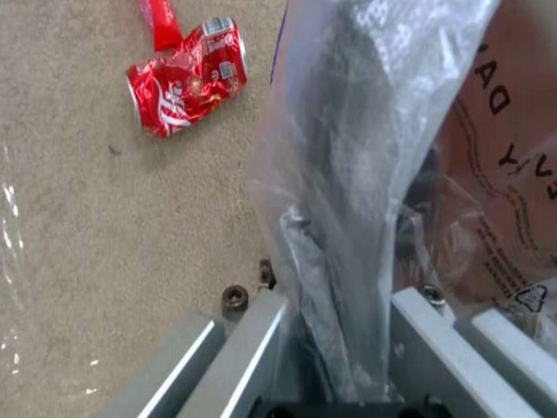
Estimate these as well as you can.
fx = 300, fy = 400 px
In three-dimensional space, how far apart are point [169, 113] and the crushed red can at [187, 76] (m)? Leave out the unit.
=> 0.036
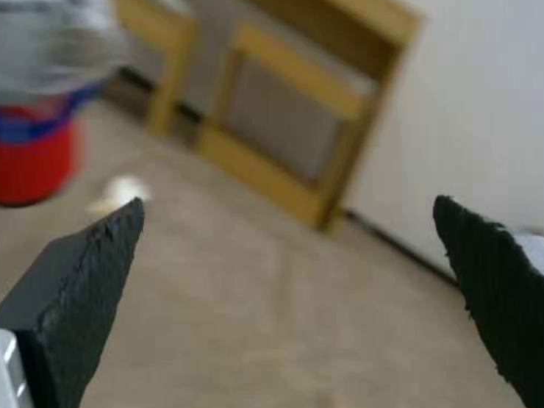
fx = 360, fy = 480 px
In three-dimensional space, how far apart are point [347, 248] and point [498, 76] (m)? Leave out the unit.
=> 1.027
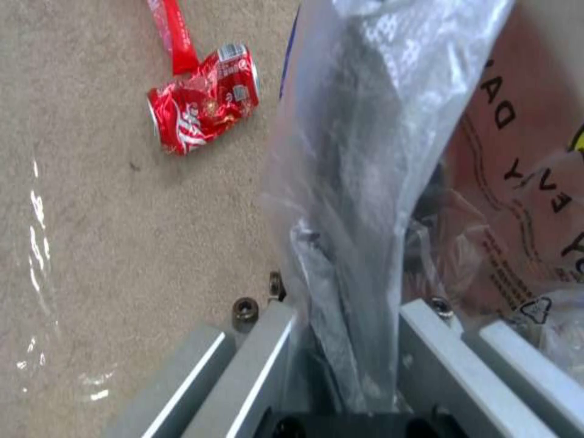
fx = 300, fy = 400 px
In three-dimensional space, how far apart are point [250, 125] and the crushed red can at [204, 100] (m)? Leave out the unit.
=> 0.068
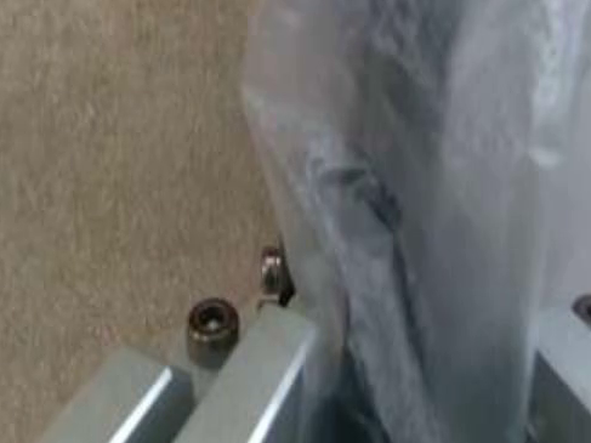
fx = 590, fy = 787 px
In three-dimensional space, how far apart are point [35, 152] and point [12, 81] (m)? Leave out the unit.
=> 0.036
